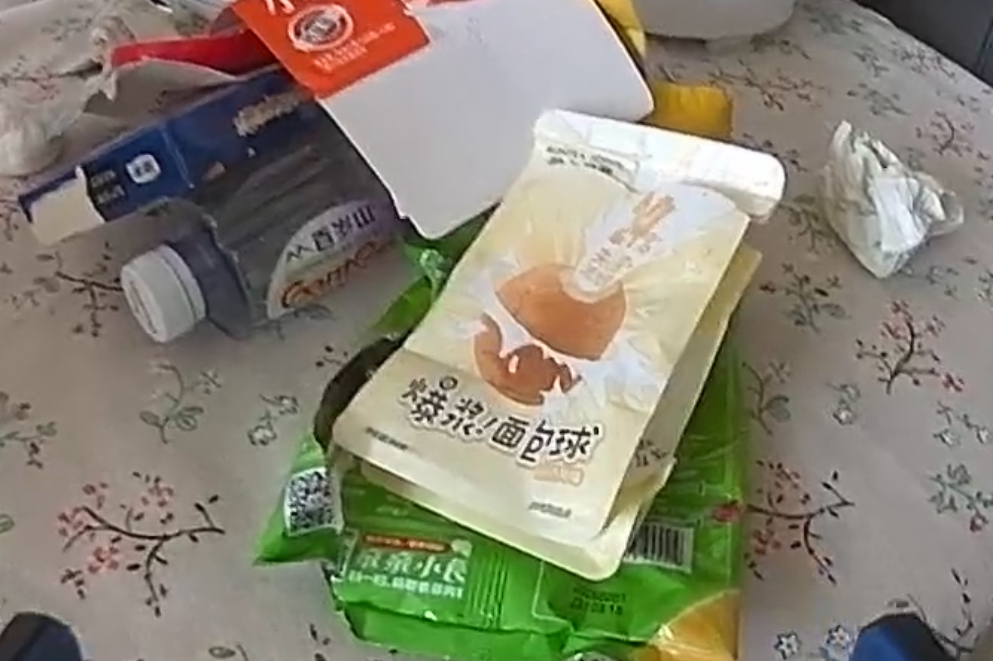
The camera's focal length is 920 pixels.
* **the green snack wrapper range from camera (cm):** 26
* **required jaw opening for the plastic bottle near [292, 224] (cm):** 5
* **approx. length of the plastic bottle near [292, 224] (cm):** 10
